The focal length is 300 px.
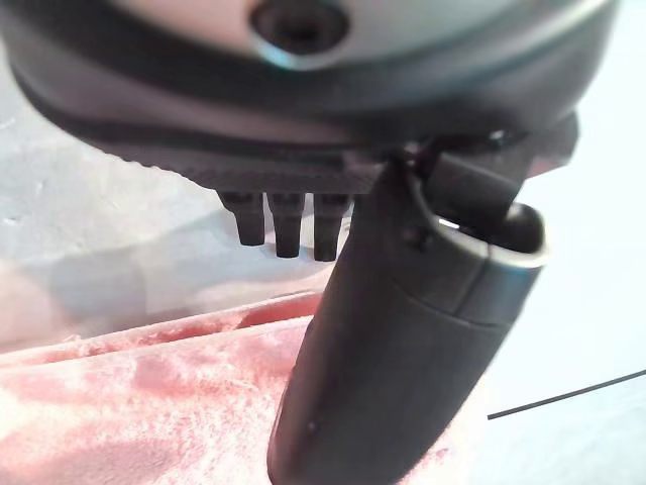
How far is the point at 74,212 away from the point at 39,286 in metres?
0.053

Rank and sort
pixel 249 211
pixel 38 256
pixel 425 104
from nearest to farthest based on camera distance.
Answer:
pixel 425 104, pixel 249 211, pixel 38 256

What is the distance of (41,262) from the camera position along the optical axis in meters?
0.189

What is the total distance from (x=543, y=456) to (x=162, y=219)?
0.424 meters

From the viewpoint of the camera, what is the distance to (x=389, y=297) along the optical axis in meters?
0.059

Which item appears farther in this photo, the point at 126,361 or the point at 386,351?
the point at 126,361

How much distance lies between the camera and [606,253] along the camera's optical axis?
0.241m

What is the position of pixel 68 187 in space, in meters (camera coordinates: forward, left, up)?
(0.181, 0.151, 0.039)

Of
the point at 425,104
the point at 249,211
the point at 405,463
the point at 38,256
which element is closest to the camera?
the point at 425,104

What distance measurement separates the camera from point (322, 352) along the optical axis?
0.075 m

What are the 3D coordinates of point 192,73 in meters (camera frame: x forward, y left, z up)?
(0.047, 0.020, 0.028)

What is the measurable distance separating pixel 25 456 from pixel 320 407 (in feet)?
0.571

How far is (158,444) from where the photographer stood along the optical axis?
15.2 cm

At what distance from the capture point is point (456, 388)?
0.206 feet

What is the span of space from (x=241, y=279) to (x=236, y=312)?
0.045 m

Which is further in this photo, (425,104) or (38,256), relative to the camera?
(38,256)

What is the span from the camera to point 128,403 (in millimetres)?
151

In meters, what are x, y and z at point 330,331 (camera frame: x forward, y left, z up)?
(0.072, -0.002, -0.018)

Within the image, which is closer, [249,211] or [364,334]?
[364,334]

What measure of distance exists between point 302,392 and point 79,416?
0.454 ft

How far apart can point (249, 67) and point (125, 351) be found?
0.504ft

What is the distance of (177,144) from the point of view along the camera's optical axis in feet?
0.199

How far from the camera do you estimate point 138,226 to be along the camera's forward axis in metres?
0.191
